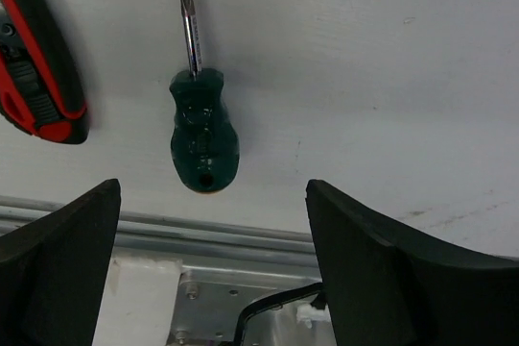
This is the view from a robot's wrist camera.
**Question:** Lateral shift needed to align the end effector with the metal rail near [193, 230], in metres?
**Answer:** left: 0.013 m

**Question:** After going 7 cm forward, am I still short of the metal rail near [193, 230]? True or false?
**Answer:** false

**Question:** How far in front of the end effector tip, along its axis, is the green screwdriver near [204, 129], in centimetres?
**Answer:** 3.0 cm

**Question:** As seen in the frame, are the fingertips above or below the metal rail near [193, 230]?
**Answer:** above

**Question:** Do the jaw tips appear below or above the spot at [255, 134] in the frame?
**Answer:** below

